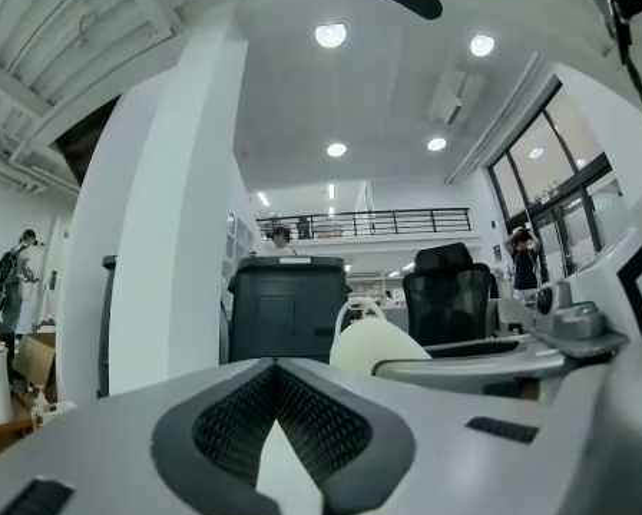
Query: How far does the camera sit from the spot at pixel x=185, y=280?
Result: 43.8 centimetres.
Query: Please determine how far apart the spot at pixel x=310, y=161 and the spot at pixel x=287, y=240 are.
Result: 467.3 centimetres.
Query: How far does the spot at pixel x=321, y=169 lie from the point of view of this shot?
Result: 654.3 centimetres.
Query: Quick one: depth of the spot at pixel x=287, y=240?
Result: 244.9 centimetres.
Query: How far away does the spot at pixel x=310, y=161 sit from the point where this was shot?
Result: 625.4 centimetres.
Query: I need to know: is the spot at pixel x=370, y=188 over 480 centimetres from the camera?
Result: Yes.
